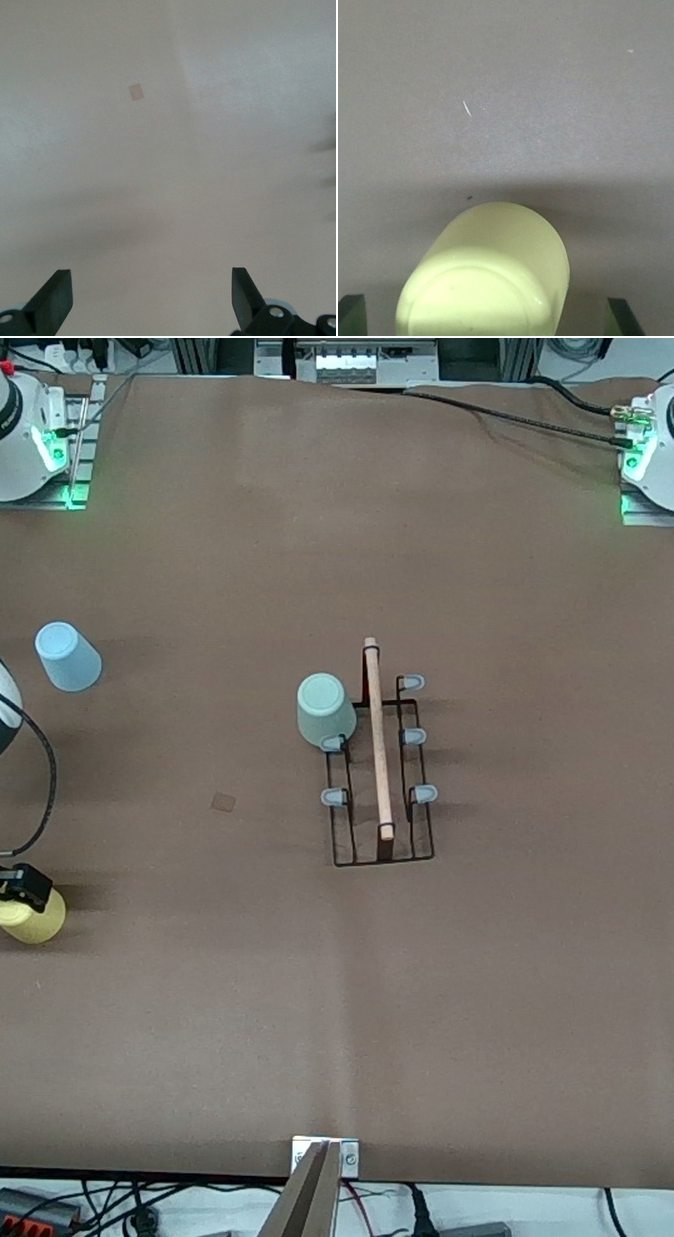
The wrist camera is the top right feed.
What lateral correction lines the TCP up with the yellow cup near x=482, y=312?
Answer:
1 mm to the left or so.
